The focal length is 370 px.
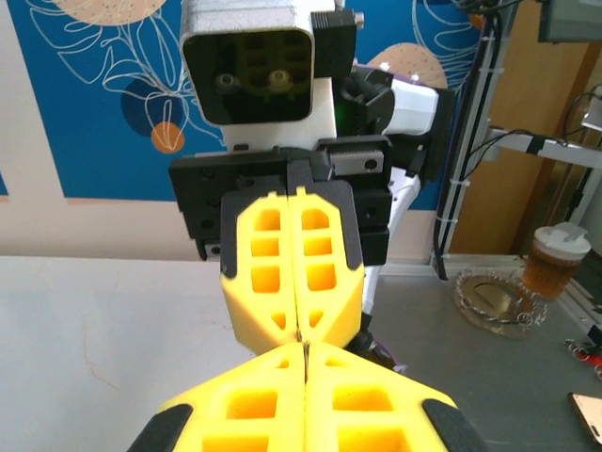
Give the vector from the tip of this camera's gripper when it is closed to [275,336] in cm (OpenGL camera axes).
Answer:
(-1.0, 0.0, -2.3)

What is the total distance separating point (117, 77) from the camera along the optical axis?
0.642m

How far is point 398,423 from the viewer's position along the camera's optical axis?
0.059m

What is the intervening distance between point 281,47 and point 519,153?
100.0cm

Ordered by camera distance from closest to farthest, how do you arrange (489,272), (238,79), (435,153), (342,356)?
(342,356) → (238,79) → (435,153) → (489,272)

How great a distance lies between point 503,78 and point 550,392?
2.114ft

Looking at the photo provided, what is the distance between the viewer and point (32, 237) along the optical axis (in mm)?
798

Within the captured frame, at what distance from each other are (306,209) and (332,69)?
0.051 meters

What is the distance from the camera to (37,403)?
494 millimetres

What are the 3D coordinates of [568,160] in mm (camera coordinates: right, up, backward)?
(447, 108, -613)

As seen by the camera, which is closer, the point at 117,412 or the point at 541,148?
the point at 117,412

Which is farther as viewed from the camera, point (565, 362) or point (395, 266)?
point (395, 266)

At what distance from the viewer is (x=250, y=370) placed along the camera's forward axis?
0.251 ft

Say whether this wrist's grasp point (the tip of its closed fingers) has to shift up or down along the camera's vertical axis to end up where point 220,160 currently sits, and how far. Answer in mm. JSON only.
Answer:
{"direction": "up", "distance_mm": 63}

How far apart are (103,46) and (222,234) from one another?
25.47 inches

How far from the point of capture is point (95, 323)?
0.624 m

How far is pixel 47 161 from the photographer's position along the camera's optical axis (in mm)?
716

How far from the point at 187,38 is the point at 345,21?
50mm

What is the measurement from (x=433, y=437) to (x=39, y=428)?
586 millimetres

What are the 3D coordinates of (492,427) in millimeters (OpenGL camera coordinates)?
(258, -272, -495)

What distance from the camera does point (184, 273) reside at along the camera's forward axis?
2.468 feet

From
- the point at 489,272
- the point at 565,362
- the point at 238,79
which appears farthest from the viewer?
the point at 489,272

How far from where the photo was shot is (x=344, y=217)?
0.457 feet

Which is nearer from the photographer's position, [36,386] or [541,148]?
[36,386]

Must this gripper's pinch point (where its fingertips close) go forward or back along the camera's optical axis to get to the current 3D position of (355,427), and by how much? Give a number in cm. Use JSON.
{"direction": "back", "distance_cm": 3.5}

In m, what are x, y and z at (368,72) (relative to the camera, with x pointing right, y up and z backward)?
(0.049, 0.113, -0.272)

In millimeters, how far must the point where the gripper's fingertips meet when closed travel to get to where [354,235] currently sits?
55
